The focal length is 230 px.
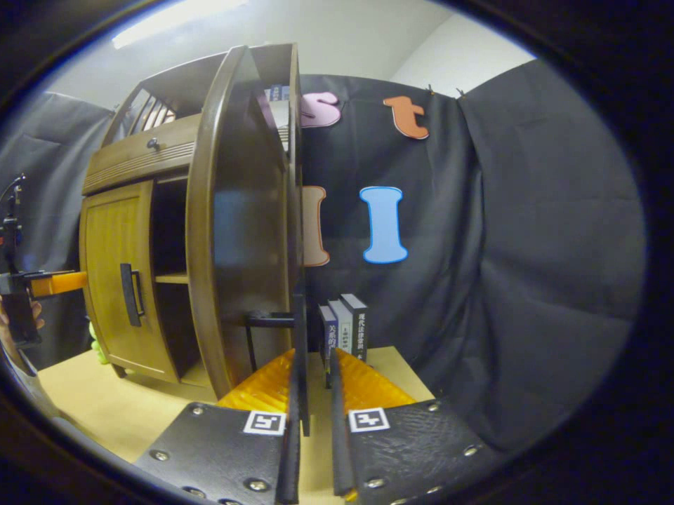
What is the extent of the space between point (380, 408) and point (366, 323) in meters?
0.434

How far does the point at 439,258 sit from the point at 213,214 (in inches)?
33.96

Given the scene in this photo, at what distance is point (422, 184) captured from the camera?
31.87 inches

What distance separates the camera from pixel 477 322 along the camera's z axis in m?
0.801

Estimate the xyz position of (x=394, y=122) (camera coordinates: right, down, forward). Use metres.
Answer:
(0.268, -0.638, 0.803)

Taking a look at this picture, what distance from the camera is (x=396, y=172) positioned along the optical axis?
799 millimetres

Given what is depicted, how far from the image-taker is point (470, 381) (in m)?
0.732

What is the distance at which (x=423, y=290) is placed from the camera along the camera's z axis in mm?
806

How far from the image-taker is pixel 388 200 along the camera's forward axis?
795mm

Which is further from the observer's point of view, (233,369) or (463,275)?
(463,275)

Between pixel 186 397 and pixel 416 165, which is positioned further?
pixel 416 165

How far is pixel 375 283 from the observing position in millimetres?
792

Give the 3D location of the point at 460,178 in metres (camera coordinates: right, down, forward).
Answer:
(0.528, -0.350, 0.796)

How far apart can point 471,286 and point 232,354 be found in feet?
3.212

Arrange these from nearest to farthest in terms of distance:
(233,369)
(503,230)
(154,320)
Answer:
(233,369)
(154,320)
(503,230)

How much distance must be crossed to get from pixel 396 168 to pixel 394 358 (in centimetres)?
76.2

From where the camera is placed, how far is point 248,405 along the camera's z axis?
0.066 m

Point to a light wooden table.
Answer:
(93, 400)
